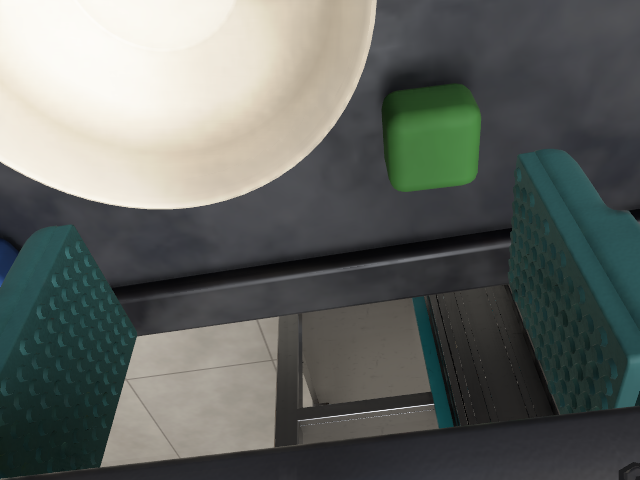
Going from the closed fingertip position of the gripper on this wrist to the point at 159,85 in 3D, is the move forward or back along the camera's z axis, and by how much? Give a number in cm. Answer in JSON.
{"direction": "forward", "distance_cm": 13.5}

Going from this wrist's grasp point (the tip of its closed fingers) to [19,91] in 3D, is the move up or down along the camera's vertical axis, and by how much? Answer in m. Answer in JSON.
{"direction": "up", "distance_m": 0.068}

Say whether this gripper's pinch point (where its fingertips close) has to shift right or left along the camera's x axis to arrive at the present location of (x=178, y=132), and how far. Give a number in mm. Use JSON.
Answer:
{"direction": "left", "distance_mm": 64}

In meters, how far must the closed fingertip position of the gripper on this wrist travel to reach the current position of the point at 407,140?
0.149

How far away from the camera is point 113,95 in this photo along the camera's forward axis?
0.265 metres

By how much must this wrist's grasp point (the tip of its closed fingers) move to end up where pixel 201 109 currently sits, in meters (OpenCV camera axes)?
(-0.053, -0.065, 0.138)

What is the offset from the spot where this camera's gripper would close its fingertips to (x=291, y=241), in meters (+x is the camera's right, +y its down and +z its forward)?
(-0.014, -0.002, 0.219)

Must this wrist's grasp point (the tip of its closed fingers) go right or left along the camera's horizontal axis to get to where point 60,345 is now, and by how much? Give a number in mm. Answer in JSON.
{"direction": "left", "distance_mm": 47}

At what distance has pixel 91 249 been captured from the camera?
350 mm

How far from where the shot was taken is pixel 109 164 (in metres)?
0.259

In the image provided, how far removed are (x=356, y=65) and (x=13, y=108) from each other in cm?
14.9

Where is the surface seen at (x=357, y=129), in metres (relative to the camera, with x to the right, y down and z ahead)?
(0.020, -0.059, 0.300)

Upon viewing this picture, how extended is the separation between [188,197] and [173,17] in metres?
0.080

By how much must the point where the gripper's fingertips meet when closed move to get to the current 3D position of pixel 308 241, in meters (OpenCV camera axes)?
(-0.003, -0.002, 0.219)

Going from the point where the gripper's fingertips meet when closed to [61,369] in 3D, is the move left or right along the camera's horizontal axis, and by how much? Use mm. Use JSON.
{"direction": "left", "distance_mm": 46}

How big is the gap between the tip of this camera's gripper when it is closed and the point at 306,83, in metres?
0.134

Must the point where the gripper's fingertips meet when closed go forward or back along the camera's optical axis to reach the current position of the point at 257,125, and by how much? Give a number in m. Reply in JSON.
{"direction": "forward", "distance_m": 0.129}

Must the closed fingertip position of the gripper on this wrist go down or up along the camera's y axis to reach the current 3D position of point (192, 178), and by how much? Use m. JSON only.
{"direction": "up", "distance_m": 0.031}

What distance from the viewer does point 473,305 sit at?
3.316ft

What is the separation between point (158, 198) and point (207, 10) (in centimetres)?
8.6
